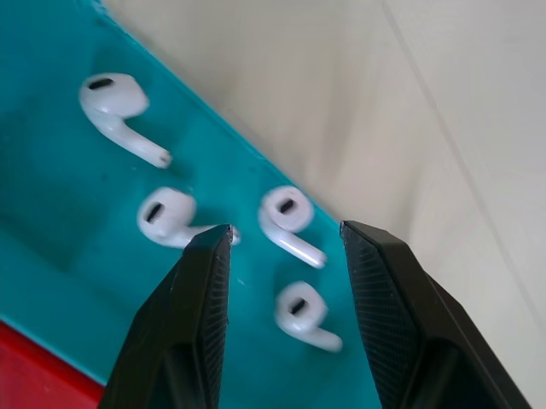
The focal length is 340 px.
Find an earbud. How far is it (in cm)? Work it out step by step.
Location: (113, 98)
Opposite edges: (96, 75), (157, 166)
Size in pixels = √((157 − 96)² + (166 − 75)²) = 110 px
Physical size ≈ 3.6 cm
Depth = focal length × physical size / size in pixels = 340 × 3.6 / 110 = 11.1 cm
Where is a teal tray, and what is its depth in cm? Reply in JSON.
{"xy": [80, 268], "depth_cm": 11.7}
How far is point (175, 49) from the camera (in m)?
0.12
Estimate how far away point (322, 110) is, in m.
0.14
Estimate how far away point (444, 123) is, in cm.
14.8
